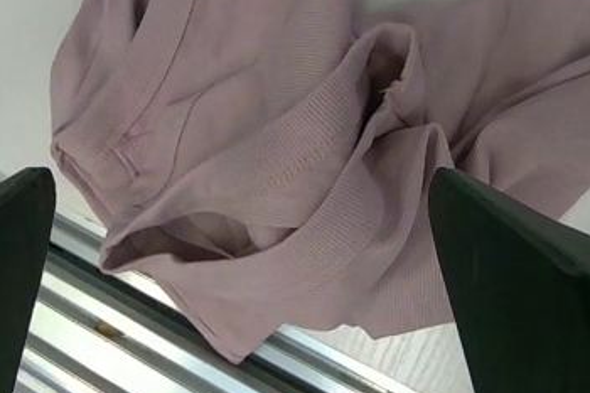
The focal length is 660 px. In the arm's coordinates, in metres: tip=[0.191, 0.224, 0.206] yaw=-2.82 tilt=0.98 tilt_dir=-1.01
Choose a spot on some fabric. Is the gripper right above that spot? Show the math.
Fabric: pixel (277, 134)
Going straight down, the gripper lands at: (338, 168)
Offset right in the picture ≈ -0.023 m
Offset up in the picture ≈ 0.014 m
Picture right, in the arm's axes = (cos(yaw), sin(yaw)) = (cos(-2.82), sin(-2.82)) = (-0.949, -0.316)
Picture up, in the arm's axes = (-sin(yaw), cos(yaw)) = (0.316, -0.949)
Move = offset right · picture right + offset up · picture up = -0.023 · (-0.949, -0.316) + 0.014 · (0.316, -0.949) = (0.026, -0.006) m
Goal = tip + move = (0.191, 0.224) + (0.026, -0.006) = (0.217, 0.218) m
Distance to move = √(0.026² + (-0.006)²) = 0.027 m
Lined up (within 0.02 m)? 0.027 ≥ 0.02, so no
